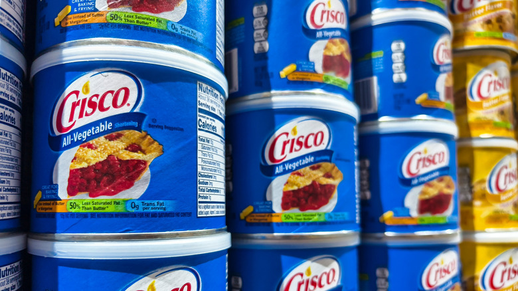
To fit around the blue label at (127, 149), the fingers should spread 9.1cm.
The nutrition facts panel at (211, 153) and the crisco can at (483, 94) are 28.2cm apart.
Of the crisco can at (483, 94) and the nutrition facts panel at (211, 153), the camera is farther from the crisco can.
